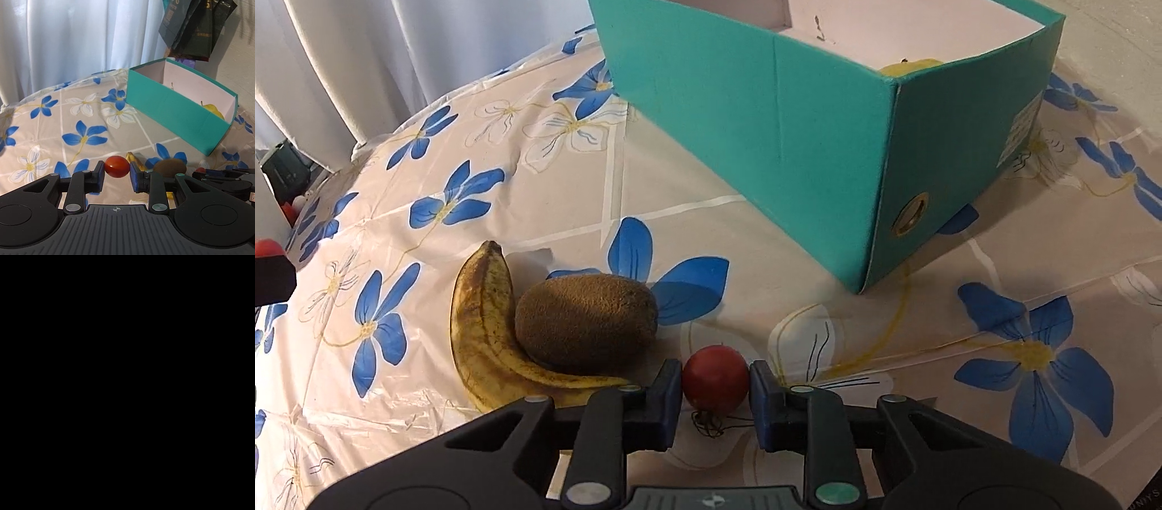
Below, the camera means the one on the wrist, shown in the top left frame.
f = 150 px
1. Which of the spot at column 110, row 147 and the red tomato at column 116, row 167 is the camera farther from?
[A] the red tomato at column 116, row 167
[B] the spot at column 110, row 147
B
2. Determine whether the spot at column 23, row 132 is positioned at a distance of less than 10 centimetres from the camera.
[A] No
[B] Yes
A
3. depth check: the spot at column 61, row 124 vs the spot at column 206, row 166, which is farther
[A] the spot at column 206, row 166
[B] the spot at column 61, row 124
B
